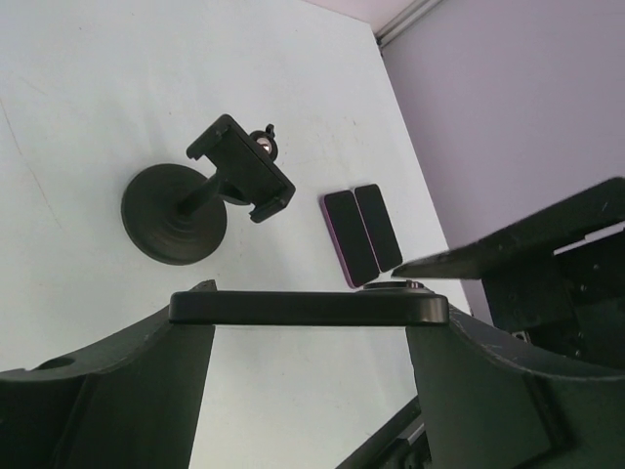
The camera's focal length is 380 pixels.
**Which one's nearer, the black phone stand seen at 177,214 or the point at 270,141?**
That would be the point at 270,141.

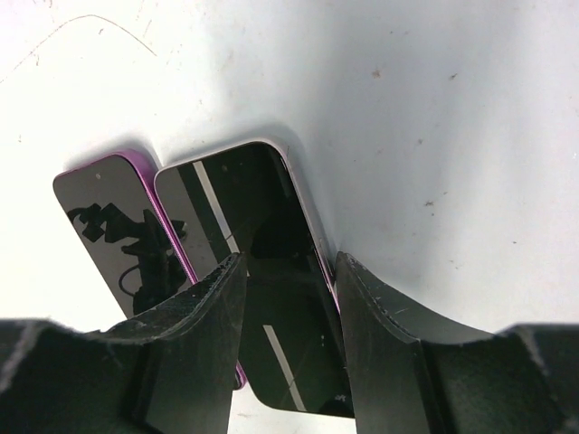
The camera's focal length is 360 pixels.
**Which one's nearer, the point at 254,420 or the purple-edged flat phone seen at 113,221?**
That would be the purple-edged flat phone seen at 113,221.

